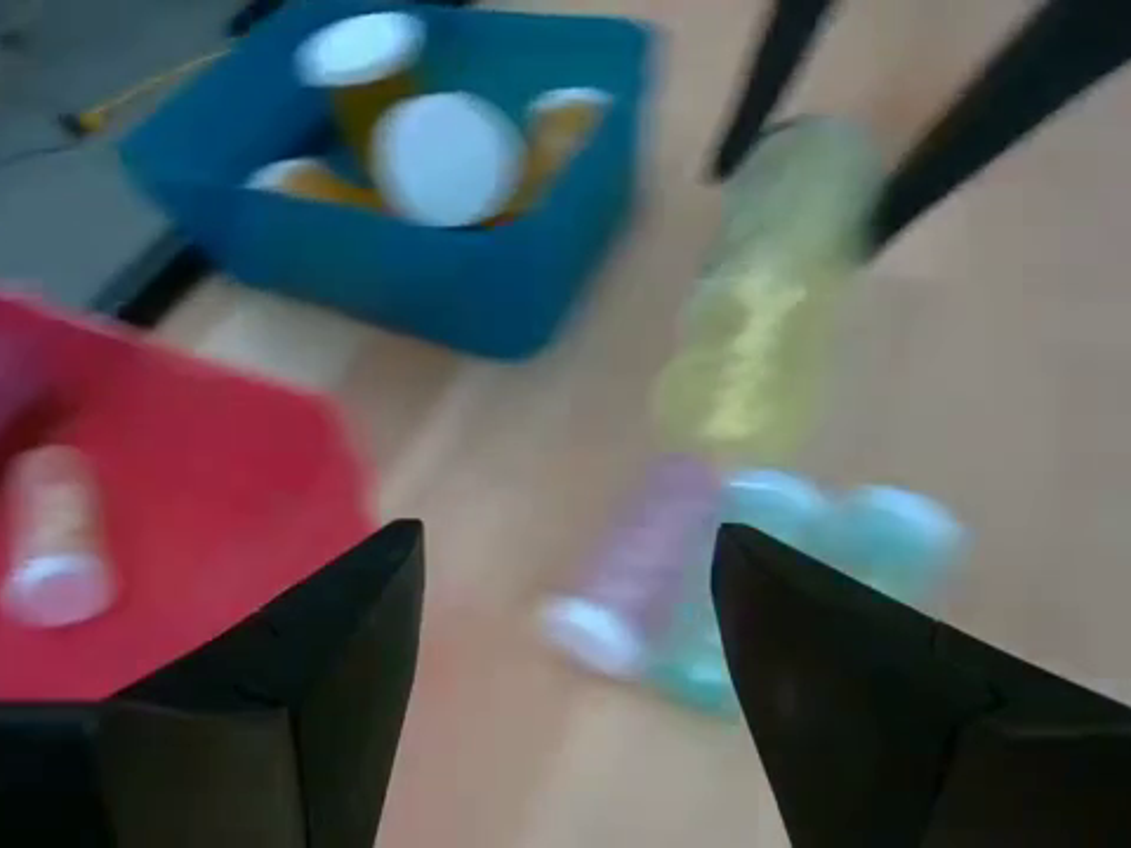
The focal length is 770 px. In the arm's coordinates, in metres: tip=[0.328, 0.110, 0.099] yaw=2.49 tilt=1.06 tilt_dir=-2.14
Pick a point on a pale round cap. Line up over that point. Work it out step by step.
Pale round cap: pixel (451, 149)
Spot straight below the gripper: (614, 787)
Error right in the picture ≈ -0.034 m
Error up in the picture ≈ 0.197 m
Picture right, in the arm's axes = (cos(yaw), sin(yaw)) = (cos(2.49), sin(2.49)) = (-0.795, 0.606)
Picture up, in the arm's axes = (-sin(yaw), cos(yaw)) = (-0.606, -0.795)
Move = error right × picture right + error up × picture up = -0.034 × (-0.795, 0.606) + 0.197 × (-0.606, -0.795) = (-0.092, -0.177) m
Goal = tip + move = (0.328, 0.110) + (-0.092, -0.177) = (0.236, -0.067) m
Length of the move = √((-0.092)² + (-0.177)²) = 0.199 m
Lined up before moving (within 0.02 m)? 0.199 ≥ 0.02, so no
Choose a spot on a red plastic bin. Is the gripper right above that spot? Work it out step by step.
Red plastic bin: pixel (229, 472)
Spot straight below the gripper: (614, 787)
Error right in the picture ≈ -0.128 m
Error up in the picture ≈ 0.114 m
Picture right, in the arm's axes = (cos(yaw), sin(yaw)) = (cos(2.49), sin(2.49)) = (-0.795, 0.606)
Picture up, in the arm's axes = (-sin(yaw), cos(yaw)) = (-0.606, -0.795)
Move = error right × picture right + error up × picture up = -0.128 × (-0.795, 0.606) + 0.114 × (-0.606, -0.795) = (0.033, -0.168) m
Goal = tip + move = (0.328, 0.110) + (0.033, -0.168) = (0.361, -0.058) m
Length of the move = √(0.033² + (-0.168)²) = 0.171 m
Lined up (within 0.02 m)? 0.171 ≥ 0.02, so no
